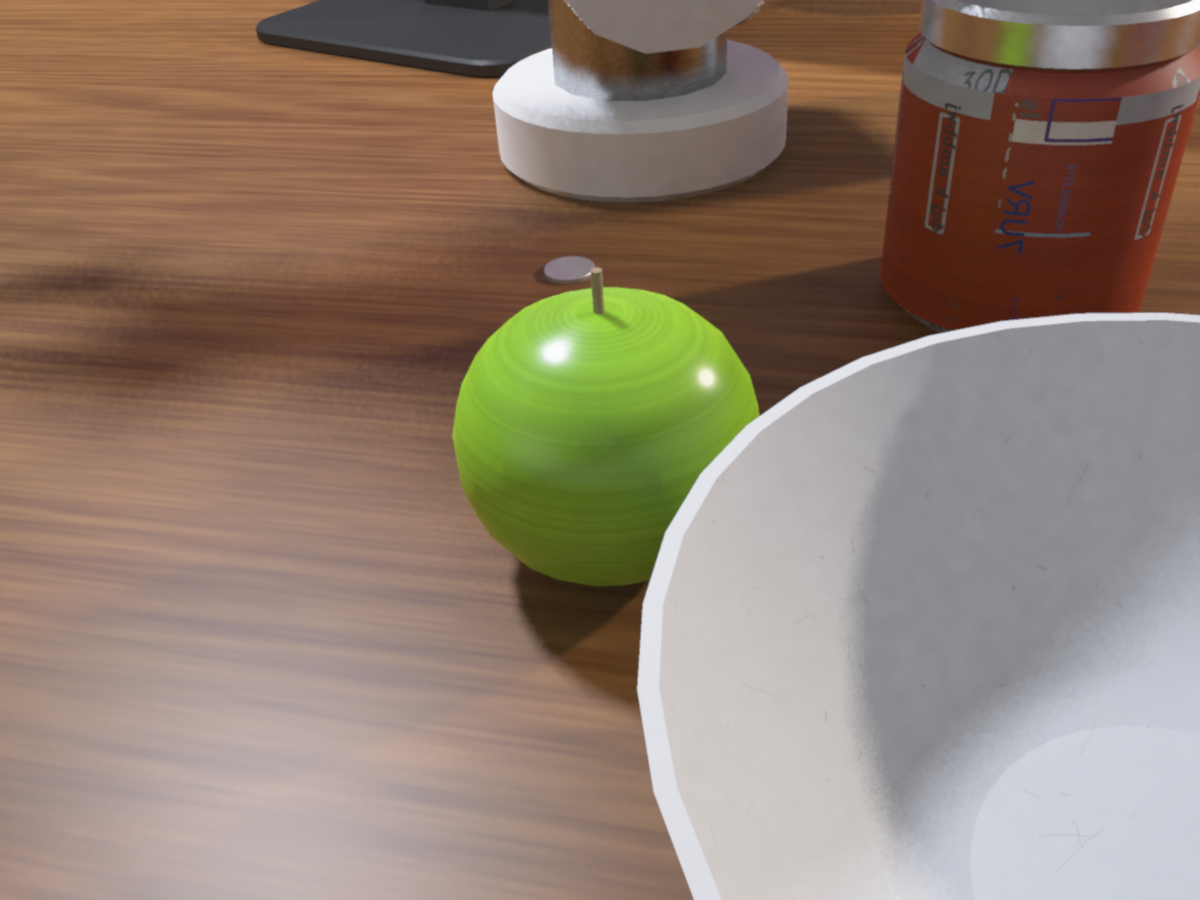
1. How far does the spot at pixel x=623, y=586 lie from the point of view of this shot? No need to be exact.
26 centimeters
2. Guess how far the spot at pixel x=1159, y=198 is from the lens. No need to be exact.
31 centimeters
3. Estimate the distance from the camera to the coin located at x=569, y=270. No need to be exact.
39 centimeters
